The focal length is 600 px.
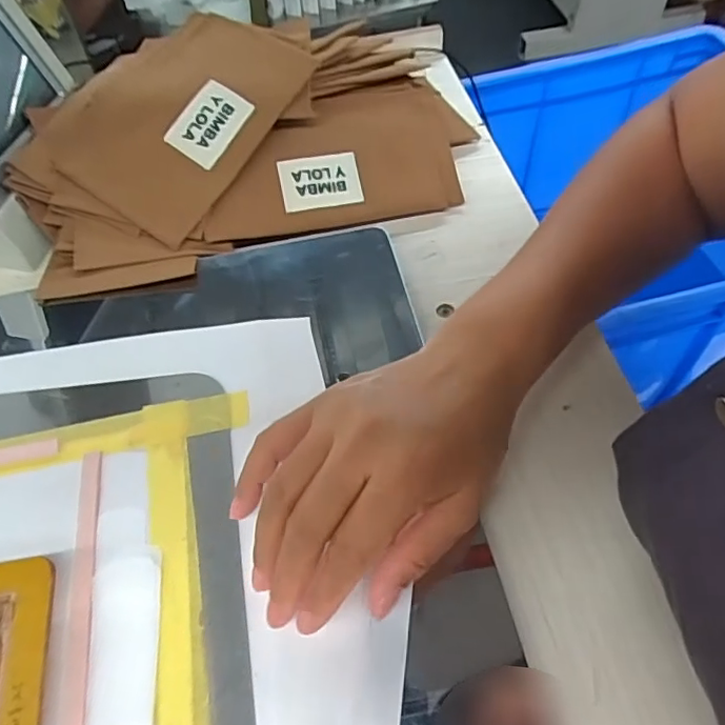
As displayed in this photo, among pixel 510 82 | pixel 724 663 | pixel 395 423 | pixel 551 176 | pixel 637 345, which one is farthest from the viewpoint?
pixel 551 176

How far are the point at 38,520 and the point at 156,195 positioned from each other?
240 mm

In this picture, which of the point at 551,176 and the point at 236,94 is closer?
the point at 236,94

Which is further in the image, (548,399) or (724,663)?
(548,399)

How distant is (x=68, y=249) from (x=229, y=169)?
5.09 inches

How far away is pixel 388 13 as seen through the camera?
145.5 cm

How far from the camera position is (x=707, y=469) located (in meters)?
0.204

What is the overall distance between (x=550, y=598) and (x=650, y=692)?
0.054 metres

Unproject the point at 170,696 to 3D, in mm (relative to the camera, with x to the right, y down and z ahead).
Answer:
(-85, 147, 254)

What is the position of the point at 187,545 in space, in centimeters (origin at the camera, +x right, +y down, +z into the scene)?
(-8.8, 9.2, 29.3)

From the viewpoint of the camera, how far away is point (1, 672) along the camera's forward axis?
0.245m

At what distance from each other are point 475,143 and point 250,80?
18.7 cm

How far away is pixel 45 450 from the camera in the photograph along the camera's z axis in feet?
1.075

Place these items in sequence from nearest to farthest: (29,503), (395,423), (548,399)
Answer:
(395,423) → (29,503) → (548,399)

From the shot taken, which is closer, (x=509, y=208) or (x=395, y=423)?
(x=395, y=423)

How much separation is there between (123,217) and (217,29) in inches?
6.69

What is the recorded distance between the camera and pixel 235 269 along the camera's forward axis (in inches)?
16.06

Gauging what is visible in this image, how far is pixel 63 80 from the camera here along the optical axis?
493mm

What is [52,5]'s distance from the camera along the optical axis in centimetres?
162.8

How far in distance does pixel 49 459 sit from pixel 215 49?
1.068 ft

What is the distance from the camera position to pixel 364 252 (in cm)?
41.8

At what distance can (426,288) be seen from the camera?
41.1cm

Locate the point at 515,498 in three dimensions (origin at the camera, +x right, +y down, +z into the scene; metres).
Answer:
(0.079, 0.071, 0.311)
